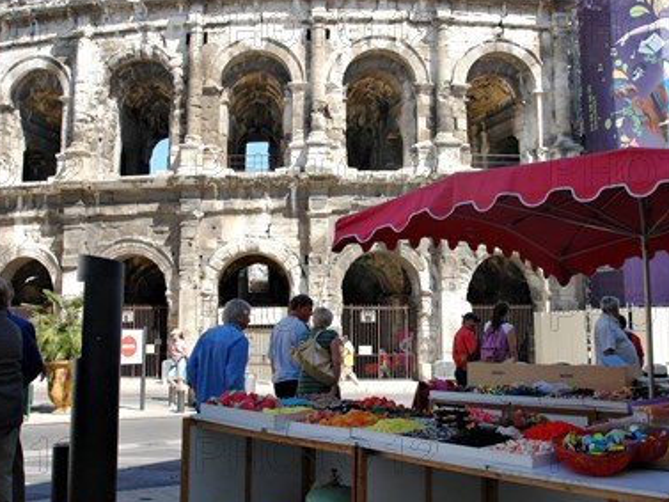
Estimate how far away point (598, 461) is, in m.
3.31
